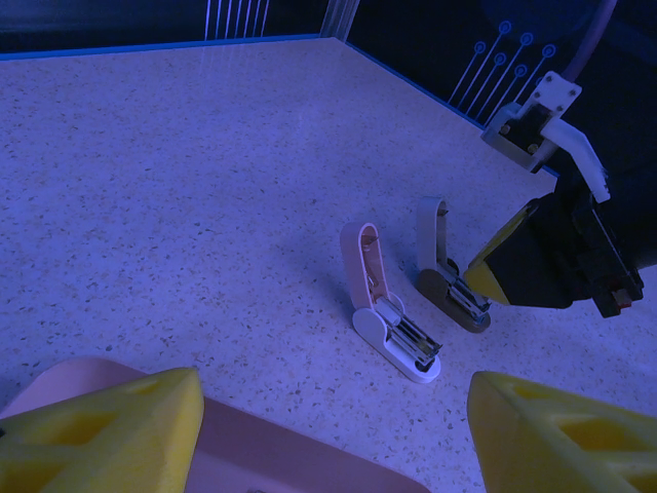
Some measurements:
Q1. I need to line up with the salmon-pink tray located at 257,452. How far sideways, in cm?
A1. left 3.6

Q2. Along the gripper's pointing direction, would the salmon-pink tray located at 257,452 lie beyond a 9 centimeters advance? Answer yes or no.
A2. no

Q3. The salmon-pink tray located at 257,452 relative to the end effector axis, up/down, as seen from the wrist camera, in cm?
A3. down 10.2

